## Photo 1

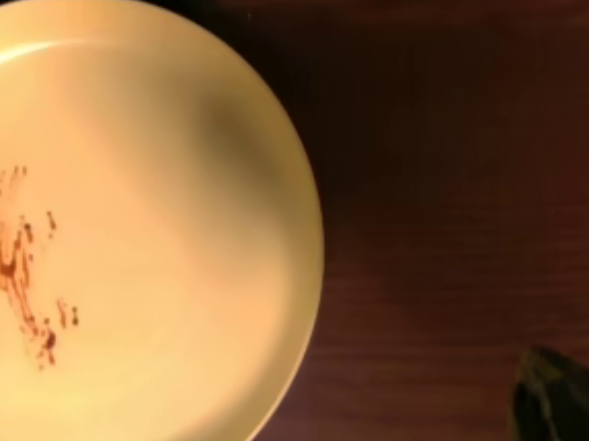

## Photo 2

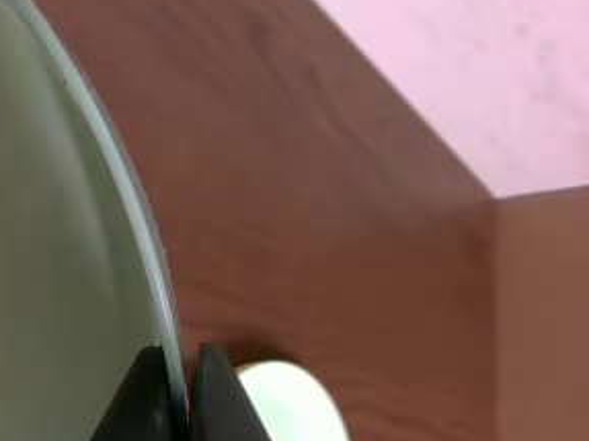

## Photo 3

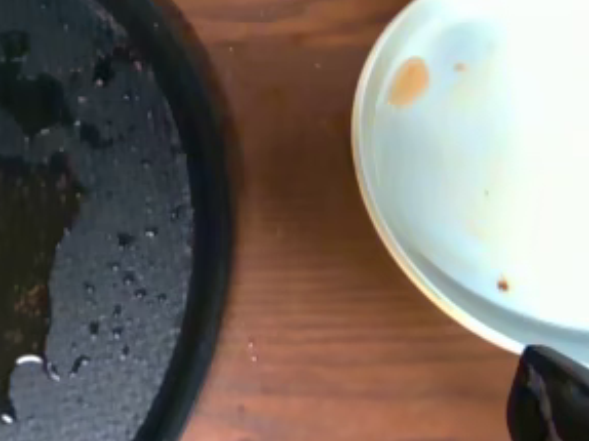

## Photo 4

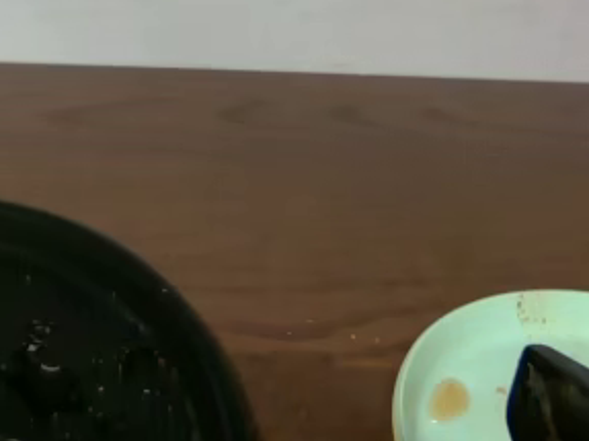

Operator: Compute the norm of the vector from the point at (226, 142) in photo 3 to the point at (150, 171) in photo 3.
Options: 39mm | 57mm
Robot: 39mm
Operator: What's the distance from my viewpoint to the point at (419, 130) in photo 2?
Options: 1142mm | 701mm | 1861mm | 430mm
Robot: 701mm
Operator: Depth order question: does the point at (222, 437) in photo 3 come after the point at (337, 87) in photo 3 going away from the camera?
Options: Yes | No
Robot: No
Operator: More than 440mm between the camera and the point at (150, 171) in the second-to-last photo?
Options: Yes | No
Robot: No
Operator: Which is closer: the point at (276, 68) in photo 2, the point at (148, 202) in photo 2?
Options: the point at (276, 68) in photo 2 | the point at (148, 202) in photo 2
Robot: the point at (148, 202) in photo 2
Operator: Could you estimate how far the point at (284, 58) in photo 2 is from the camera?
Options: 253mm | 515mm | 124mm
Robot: 515mm
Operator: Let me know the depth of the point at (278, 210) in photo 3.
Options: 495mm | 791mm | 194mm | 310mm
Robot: 310mm
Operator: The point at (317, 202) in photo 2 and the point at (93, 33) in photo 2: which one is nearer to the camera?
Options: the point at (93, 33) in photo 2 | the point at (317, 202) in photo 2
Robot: the point at (93, 33) in photo 2
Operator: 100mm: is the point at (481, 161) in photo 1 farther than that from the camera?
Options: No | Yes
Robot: Yes
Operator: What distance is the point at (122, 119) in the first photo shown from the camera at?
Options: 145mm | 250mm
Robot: 250mm
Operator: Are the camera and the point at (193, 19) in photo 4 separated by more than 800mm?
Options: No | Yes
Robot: No
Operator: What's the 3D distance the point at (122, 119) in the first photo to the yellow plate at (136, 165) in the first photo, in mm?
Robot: 19mm
